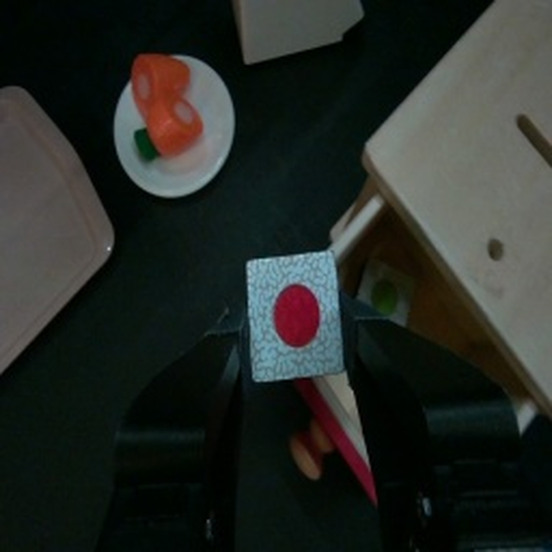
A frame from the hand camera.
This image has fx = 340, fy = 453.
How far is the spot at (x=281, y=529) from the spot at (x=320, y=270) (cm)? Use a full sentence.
A straight line from the spot at (x=281, y=529) to the spot at (x=320, y=270) would be 16.9 cm long.
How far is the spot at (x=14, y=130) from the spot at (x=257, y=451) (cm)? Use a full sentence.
A straight line from the spot at (x=14, y=130) to the spot at (x=257, y=451) would be 27.9 cm long.
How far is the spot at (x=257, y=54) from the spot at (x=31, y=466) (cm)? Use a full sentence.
A straight line from the spot at (x=257, y=54) to the spot at (x=31, y=466) would be 29.2 cm long.
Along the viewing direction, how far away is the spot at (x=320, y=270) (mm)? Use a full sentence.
The z-distance from the camera to the spot at (x=320, y=270) is 119 mm.
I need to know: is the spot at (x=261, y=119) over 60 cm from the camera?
no
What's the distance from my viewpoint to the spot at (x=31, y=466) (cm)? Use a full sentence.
The spot at (x=31, y=466) sits 22.9 cm from the camera.
